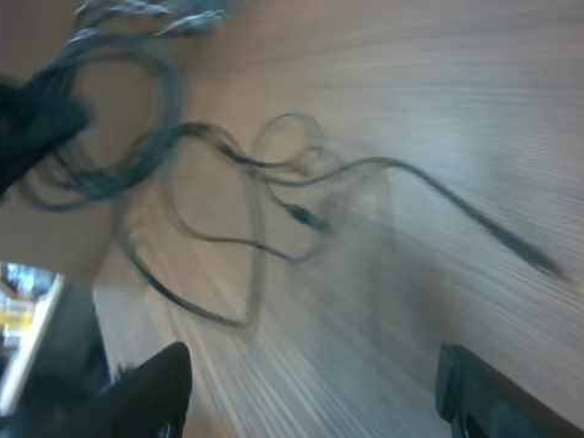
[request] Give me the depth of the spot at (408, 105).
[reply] 30.8 cm
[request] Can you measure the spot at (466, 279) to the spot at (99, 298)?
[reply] 82.5 cm
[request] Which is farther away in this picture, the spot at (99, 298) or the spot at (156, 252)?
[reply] the spot at (99, 298)
